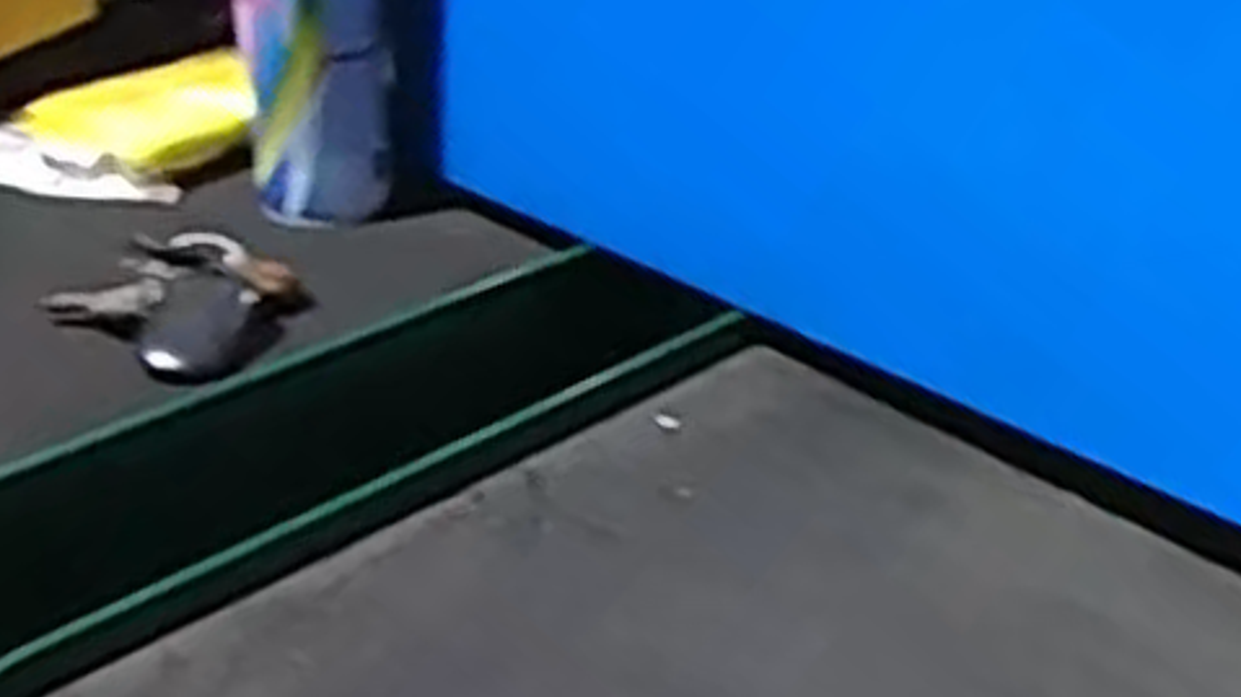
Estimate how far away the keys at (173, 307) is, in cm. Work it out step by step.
Edge pixels: (40, 304), (306, 304)
Actual size ≈ 9.3 cm
Apparent size = 306 - 40 = 266 px
Focal length ≈ 1780 px
Depth = focal length · actual size / apparent size = 1780 · 9.3 / 266 = 62.2 cm
